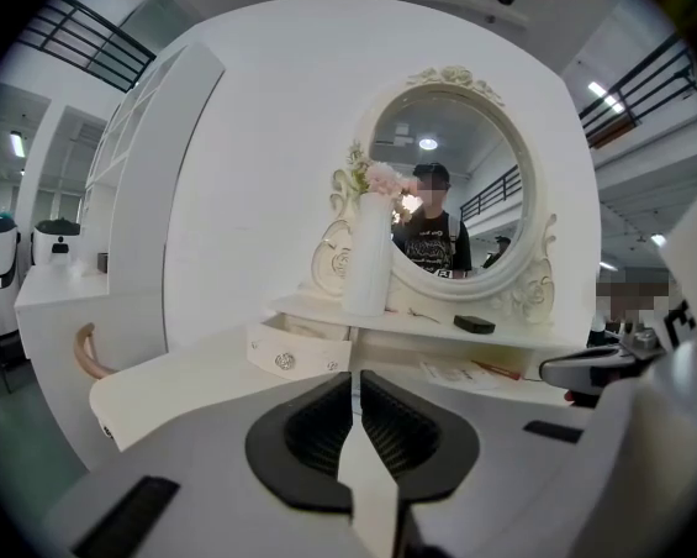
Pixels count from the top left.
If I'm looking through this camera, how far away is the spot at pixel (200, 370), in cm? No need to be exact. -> 22 cm
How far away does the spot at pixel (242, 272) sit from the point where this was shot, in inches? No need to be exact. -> 20 in
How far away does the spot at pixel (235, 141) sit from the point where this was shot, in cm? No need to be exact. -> 51 cm
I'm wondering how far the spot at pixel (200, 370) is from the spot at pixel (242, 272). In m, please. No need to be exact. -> 0.34 m
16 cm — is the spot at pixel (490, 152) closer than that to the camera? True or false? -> False
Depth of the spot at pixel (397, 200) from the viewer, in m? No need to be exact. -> 0.34 m
